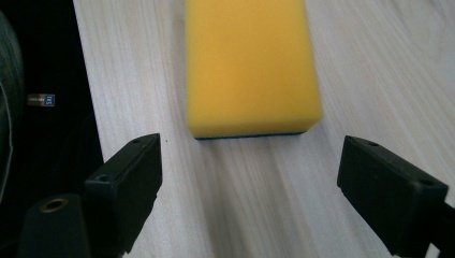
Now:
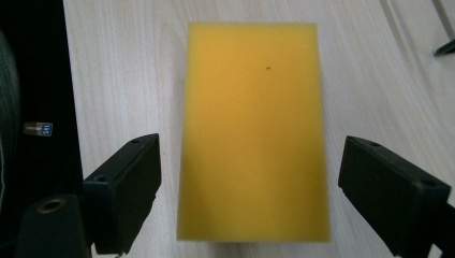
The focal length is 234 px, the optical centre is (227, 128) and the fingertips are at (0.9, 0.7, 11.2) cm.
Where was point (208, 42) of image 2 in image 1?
out of view
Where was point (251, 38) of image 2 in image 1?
out of view
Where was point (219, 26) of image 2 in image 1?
out of view
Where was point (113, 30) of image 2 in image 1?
out of view
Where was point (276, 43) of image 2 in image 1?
out of view
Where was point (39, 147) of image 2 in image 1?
[43, 117]
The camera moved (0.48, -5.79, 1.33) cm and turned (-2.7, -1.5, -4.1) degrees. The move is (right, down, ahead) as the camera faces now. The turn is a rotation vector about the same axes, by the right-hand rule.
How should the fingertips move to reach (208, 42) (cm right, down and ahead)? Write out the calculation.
Same point in image 1: out of view, so can't triangulate
Depth by eye ≈ 12.1 cm
Right of the camera = (x - centre x) × depth / focal length = (208 - 227) × 12.1 / 234 = -1.0 cm
Down from the camera = (y - centre y) × depth / focal length = (42 - 128) × 12.1 / 234 = -4.4 cm
From the fingertips = (right, down, depth) - fingertips = (-1.0, -4.4, 12.1) - (0.9, 0.7, 11.2) = (-1.9, -5.1, 0.9) cm
Would closing now pinch that exact spot? no
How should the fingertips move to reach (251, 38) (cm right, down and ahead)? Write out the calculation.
Same point in image 1: out of view, so can't triangulate
Depth by eye ≈ 12.1 cm
Right of the camera = (x - centre x) × depth / focal length = (251 - 227) × 12.1 / 234 = 1.2 cm
Down from the camera = (y - centre y) × depth / focal length = (38 - 128) × 12.1 / 234 = -4.7 cm
From the fingertips = (right, down, depth) - fingertips = (1.2, -4.7, 12.1) - (0.9, 0.7, 11.2) = (0.3, -5.4, 0.9) cm
Would closing now pinch that exact spot? no
